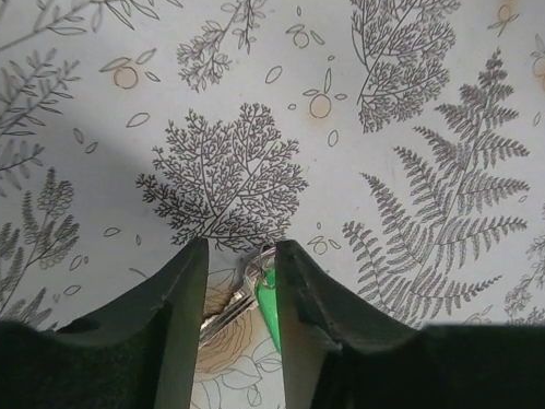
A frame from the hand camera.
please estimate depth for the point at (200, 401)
Its depth is about 17.5 centimetres.
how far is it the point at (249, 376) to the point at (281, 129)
The distance is about 10.4 centimetres.
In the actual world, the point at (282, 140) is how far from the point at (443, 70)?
It's about 7.8 centimetres.
